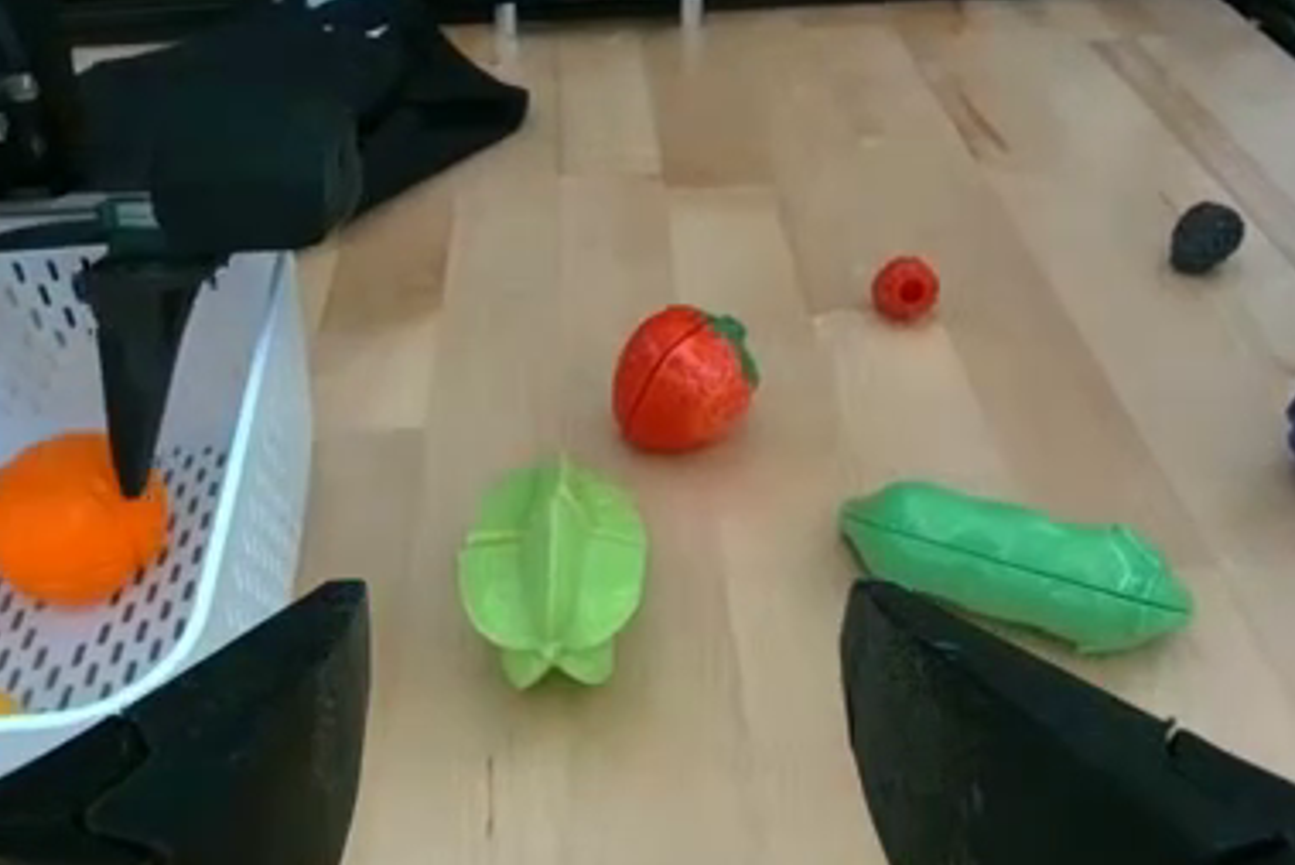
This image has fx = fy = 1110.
> Using pixel coordinates with the origin at the top-left corner, does the orange ball seen at (73,535) have a larger x value than the red tomato seen at (688,374)?
no
> To place a cup beside the red tomato seen at (688,374) on the side away from the orange ball seen at (73,535), should it go left or right of the red tomato seen at (688,374) in the image?
right
> If a waterline drawn on the image rose steadily from its bottom edge, which of the orange ball seen at (73,535) or the red tomato seen at (688,374) would it reach last?
the red tomato
